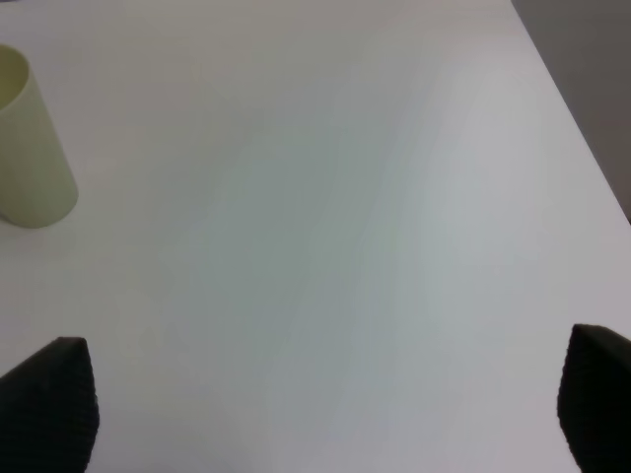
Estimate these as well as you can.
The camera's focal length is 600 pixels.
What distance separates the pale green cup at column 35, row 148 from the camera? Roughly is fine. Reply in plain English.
Somewhere near 15 inches.
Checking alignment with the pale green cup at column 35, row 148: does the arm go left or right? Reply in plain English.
Should be left.
